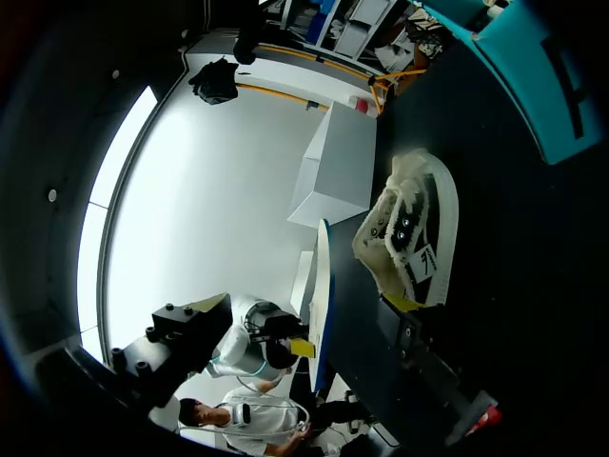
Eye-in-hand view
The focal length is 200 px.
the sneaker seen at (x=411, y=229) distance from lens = 20 cm
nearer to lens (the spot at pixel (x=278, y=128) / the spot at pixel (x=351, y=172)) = the spot at pixel (x=351, y=172)
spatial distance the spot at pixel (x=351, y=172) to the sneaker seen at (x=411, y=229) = 29 cm
